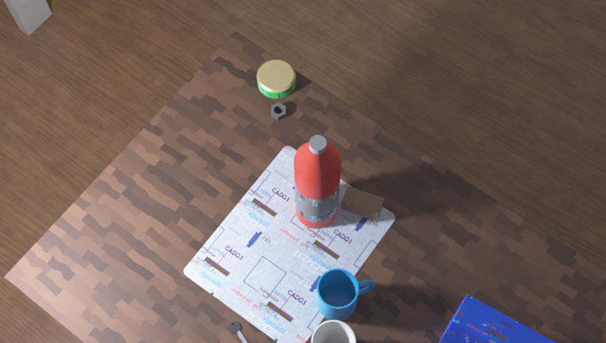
Prompt: Determine whether the key at [236, 330] is positioned at a distance of less than 10 feet from the camera.
Response: yes

Prompt: Please report the distance between the lens and the mug at [339, 293]. Measure in feet. Number only.
Response: 5.4

Prompt: Could you check which is nearer to the camera, the nut at [276, 107] or the surface at [518, 171]?
Response: nut at [276, 107]

Prompt: depth of the box at [362, 204]
Measure in feet. Number only.
Response: 5.5

Prompt: Find the distance between the surface at [297, 213] and the camera. Measure in feet. Number only.
Response: 5.5

Prompt: How far do you reckon the mug at [339, 293] is from the key at [236, 330]? Measure in feet. Number only.
Response: 0.7

